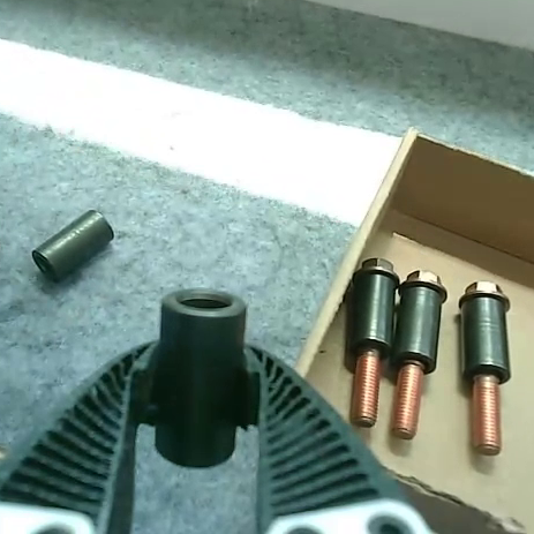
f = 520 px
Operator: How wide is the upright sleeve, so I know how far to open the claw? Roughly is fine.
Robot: Close to 22 mm.
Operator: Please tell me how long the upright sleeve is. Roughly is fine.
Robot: I'd say 40 mm.
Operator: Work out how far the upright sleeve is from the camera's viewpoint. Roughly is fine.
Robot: 112 mm.
